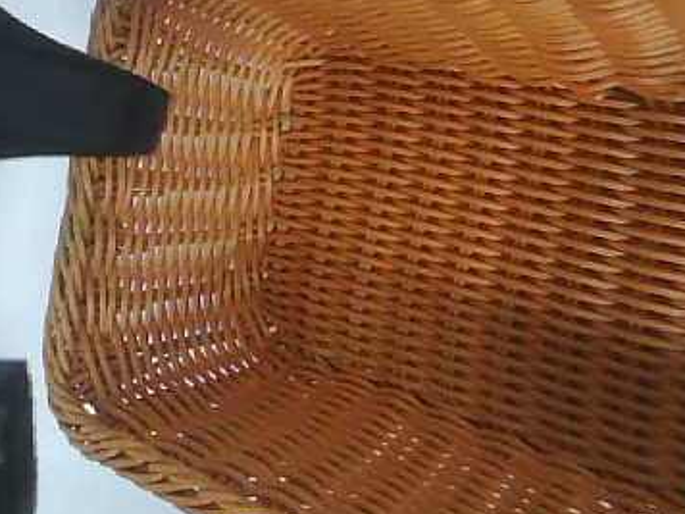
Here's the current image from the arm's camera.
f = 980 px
Operator: Compared with the point at (512, 360), is the point at (291, 166) farther from the camera?
A. Yes B. No
Robot: A
Operator: What is the distance between the point at (383, 434) and the point at (291, 166), measured point to point?
A. 11.6 cm B. 20.9 cm
Robot: A
Operator: Do you think the point at (31, 6) or the point at (383, 434) is closer to the camera?
A. the point at (383, 434) B. the point at (31, 6)
Robot: A
Operator: I'd like to know the distance between the point at (468, 33) and the point at (31, 6).
A. 14.3 cm B. 29.0 cm
Robot: B
Operator: Tell me the distance between the camera and the point at (641, 341).
A. 29.9 cm B. 55.5 cm
Robot: A
Operator: Guess how far the point at (491, 83) is from the lens.
A. 71.9 cm B. 33.1 cm C. 48.8 cm
Robot: B
